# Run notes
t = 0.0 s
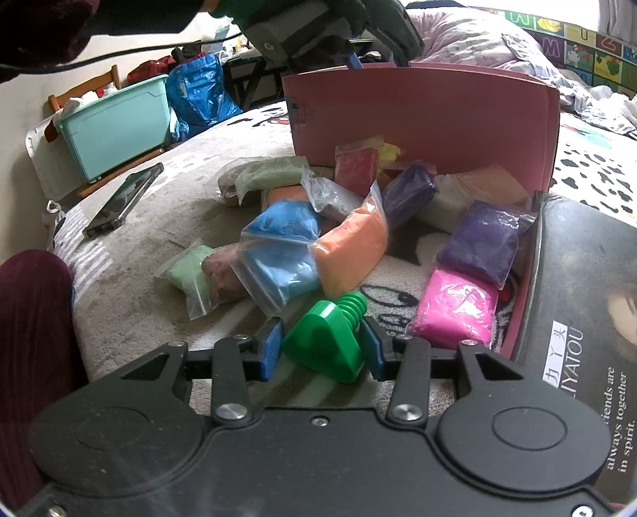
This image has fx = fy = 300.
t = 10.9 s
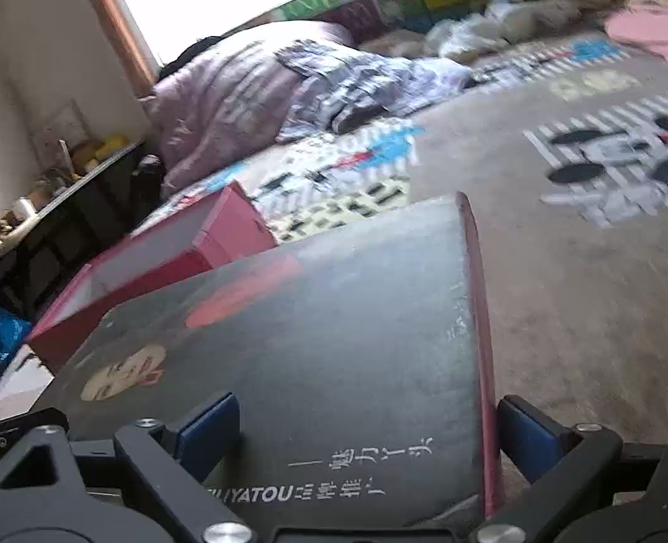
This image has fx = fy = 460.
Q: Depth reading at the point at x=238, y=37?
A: 145.8 cm
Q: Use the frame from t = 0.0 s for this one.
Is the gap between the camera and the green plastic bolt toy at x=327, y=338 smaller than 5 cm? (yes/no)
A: no
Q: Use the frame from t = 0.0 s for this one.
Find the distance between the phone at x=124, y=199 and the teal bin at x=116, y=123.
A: 83.8 cm
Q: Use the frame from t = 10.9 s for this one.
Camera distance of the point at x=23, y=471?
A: 6.8 cm
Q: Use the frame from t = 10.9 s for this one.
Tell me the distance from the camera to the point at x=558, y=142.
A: 51.8 cm
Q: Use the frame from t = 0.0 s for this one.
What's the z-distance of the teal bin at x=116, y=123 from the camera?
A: 85.1 cm
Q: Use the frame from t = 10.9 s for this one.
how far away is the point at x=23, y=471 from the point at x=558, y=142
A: 60.0 cm
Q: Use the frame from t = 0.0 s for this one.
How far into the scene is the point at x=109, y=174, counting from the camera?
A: 92.3 cm
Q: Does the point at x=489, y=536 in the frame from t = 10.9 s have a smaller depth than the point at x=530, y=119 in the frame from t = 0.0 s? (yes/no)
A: yes
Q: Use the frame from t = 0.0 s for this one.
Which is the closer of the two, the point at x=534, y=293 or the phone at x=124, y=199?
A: the point at x=534, y=293
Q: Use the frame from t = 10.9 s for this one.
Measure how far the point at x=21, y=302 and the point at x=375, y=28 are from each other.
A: 171.1 cm
